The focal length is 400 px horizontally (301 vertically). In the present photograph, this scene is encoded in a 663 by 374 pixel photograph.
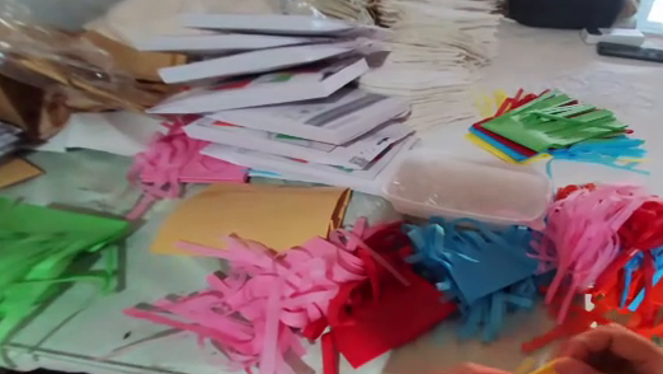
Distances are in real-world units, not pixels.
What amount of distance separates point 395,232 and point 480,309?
0.154 meters

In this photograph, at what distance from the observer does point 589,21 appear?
0.960 m

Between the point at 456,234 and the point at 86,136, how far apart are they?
56.3 centimetres

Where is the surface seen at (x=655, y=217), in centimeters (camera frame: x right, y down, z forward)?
(31.0, 3.2, 31.5)

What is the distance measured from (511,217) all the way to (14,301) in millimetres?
496

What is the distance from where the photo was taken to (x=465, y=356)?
0.348 meters

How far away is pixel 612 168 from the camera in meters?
0.520

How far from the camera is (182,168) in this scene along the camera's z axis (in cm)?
63.7

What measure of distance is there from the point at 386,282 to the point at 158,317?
0.223 meters

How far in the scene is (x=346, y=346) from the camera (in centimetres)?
37.1

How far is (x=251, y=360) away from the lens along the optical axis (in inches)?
14.81

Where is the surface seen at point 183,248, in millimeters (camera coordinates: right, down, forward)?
(-146, 91, 492)

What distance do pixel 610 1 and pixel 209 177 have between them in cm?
107.9

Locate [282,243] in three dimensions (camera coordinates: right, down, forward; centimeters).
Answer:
(-4.8, 8.3, 47.5)

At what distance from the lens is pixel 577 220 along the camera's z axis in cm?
36.8

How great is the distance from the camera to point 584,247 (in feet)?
1.176

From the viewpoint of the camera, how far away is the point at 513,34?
972 mm

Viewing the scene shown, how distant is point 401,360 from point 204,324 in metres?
0.192
